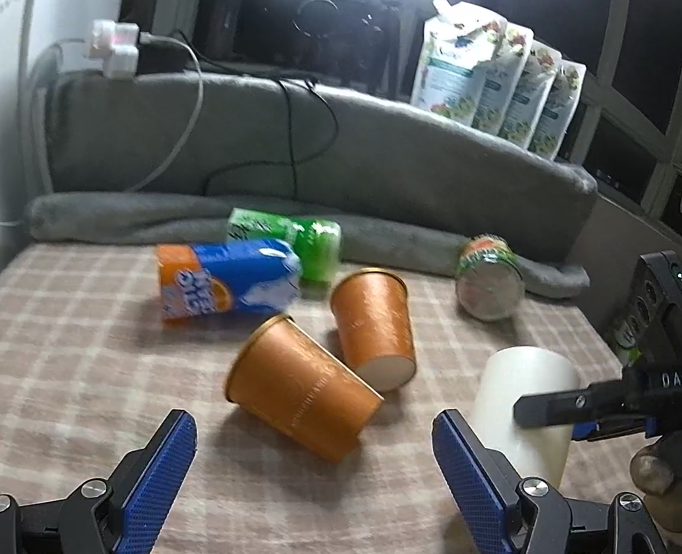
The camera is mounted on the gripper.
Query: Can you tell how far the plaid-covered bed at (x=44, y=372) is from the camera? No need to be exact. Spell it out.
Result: Twenty centimetres
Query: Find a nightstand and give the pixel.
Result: Not visible
